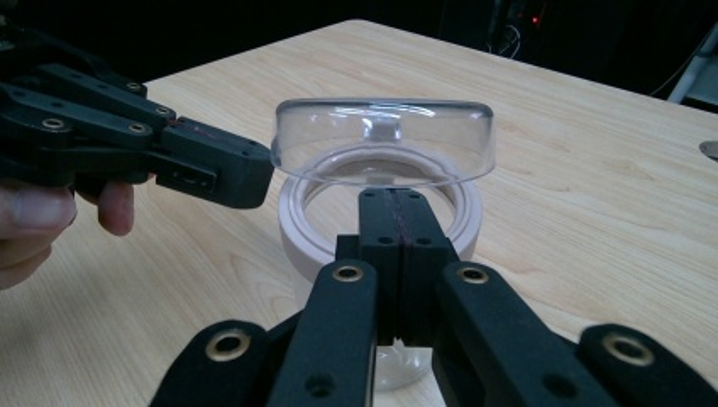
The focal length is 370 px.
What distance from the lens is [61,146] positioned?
10.7cm

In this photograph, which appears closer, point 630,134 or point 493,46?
point 630,134

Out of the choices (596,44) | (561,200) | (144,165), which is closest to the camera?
(144,165)

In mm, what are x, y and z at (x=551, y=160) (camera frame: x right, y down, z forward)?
(170, -38, 323)

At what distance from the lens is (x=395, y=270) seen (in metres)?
0.080

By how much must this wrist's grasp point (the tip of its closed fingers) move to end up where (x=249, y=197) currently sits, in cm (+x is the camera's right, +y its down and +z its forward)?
(-5.0, -0.9, 2.9)

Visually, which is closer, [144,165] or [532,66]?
[144,165]

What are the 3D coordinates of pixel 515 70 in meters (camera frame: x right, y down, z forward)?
(0.203, -0.172, 0.474)

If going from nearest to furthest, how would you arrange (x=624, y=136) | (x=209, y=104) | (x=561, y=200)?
(x=561, y=200)
(x=624, y=136)
(x=209, y=104)

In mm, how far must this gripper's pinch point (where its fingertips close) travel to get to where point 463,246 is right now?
26

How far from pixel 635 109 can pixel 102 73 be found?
0.473 meters

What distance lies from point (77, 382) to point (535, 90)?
0.479m

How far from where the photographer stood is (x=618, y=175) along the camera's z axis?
30.5cm

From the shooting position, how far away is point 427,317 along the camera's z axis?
0.079m

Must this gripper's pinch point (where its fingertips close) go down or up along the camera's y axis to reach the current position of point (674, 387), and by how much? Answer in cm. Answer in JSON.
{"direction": "down", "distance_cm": 1.8}

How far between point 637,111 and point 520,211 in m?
0.237

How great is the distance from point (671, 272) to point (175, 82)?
0.520 meters

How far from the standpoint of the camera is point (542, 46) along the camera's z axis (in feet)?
5.280

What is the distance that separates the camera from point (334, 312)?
61mm

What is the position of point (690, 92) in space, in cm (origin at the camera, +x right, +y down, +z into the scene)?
(113.2, -37.8, 124.9)

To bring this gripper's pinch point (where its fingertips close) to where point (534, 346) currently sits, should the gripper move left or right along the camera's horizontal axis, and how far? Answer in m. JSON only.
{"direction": "right", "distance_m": 0.017}

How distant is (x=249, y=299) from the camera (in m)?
0.218

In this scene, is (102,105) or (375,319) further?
(102,105)

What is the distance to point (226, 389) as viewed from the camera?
4.7 cm

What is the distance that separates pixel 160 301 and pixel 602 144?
383 mm

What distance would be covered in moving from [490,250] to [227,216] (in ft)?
0.616

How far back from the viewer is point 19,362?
0.625 feet
